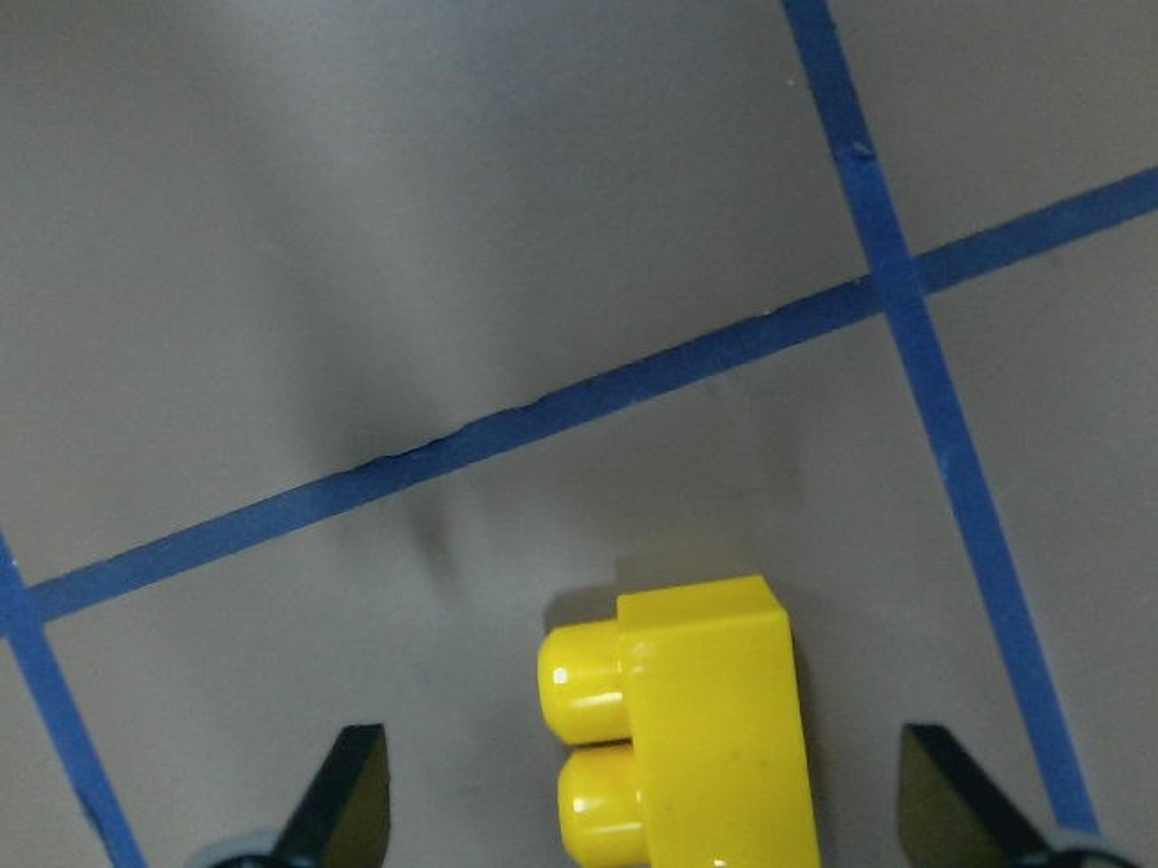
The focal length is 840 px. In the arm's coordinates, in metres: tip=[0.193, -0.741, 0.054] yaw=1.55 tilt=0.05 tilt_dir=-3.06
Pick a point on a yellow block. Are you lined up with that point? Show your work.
Yellow block: pixel (679, 724)
Spot straight below the gripper: (641, 686)
Error right in the picture ~ 0.008 m
Error up in the picture ~ -0.009 m
Picture right, in the arm's axes = (cos(yaw), sin(yaw)) = (cos(1.55), sin(1.55)) = (0.021, 1.000)
Picture up, in the arm's axes = (-sin(yaw), cos(yaw)) = (-1.000, 0.021)
Move = error right * picture right + error up * picture up = 0.008 * (0.021, 1.000) + (-0.009) * (-1.000, 0.021) = (0.009, 0.008) m
Target = tip + move = (0.193, -0.741) + (0.009, 0.008) = (0.202, -0.733) m
Distance to move = sqrt(0.009**2 + 0.008**2) = 0.012 m
Lined up (within 0.02 m)? 0.012 < 0.02, so yes
